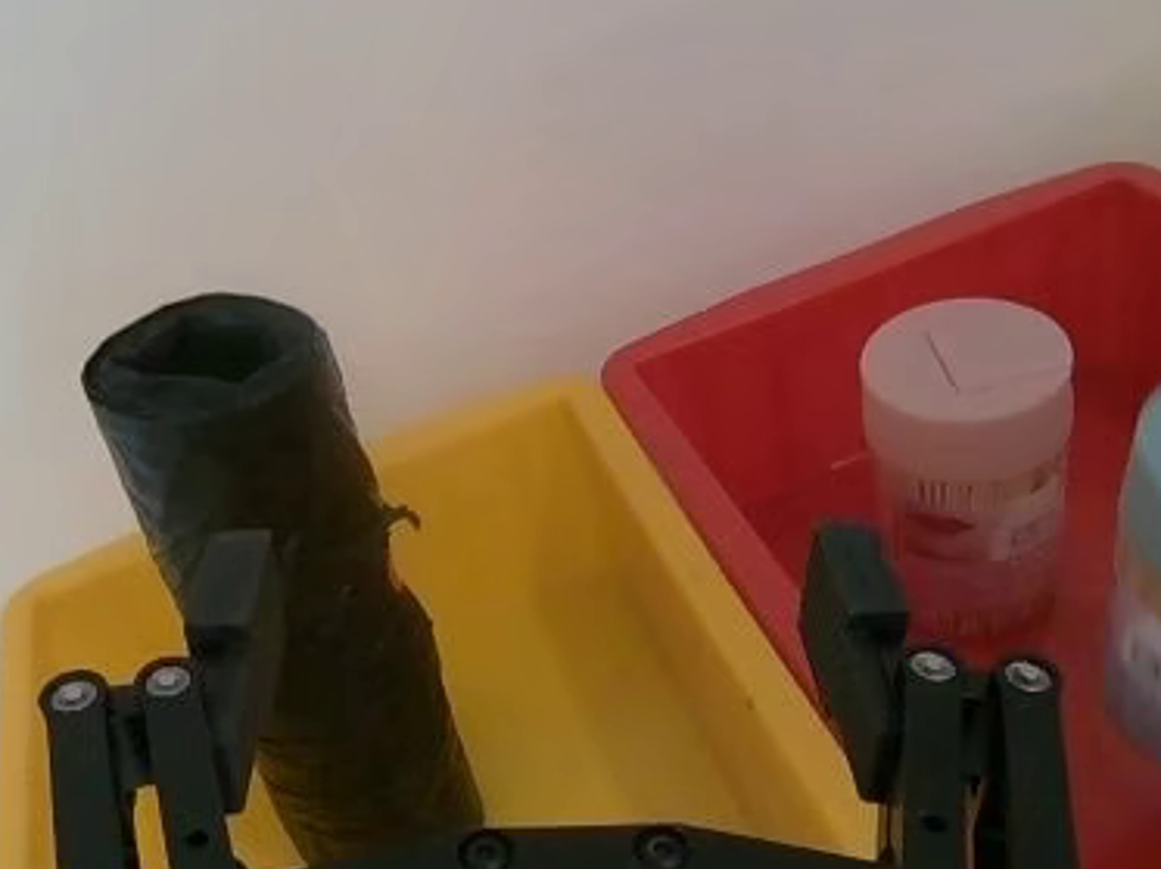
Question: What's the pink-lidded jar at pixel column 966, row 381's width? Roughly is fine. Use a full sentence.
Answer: The pink-lidded jar at pixel column 966, row 381 has a width of 47 mm.

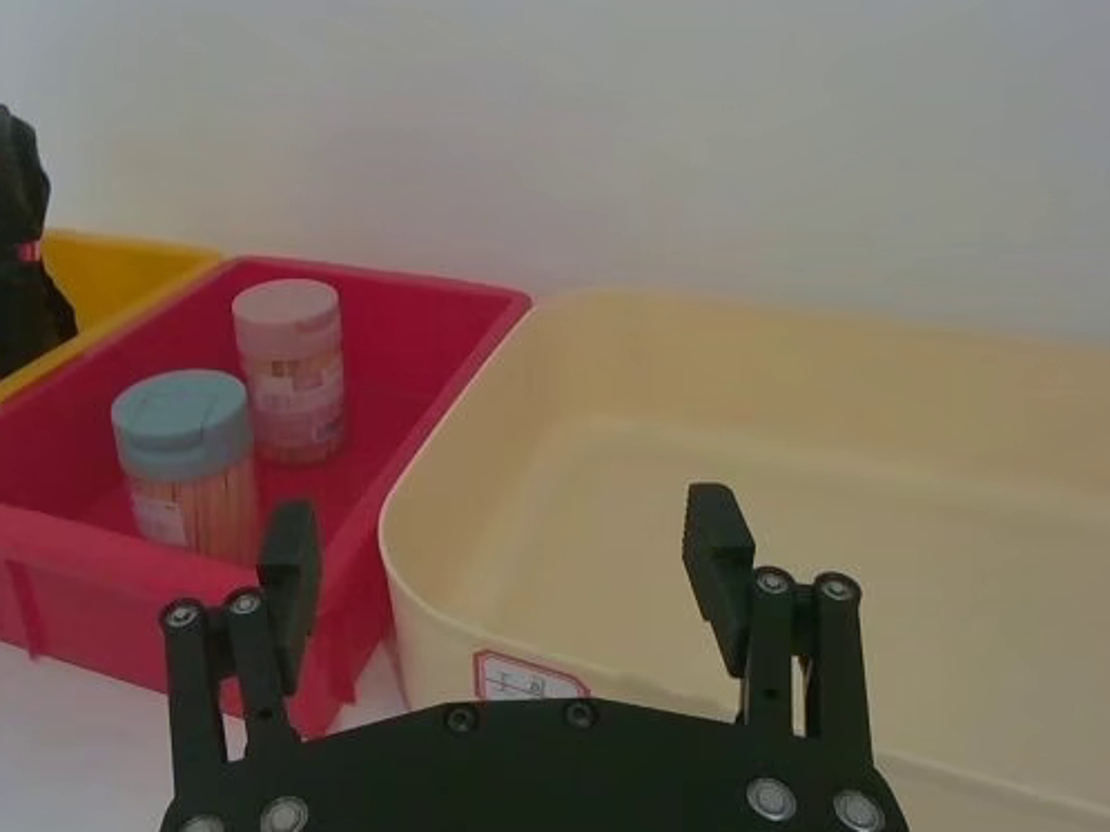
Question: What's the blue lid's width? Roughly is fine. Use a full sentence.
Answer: The blue lid has a width of 47 mm.

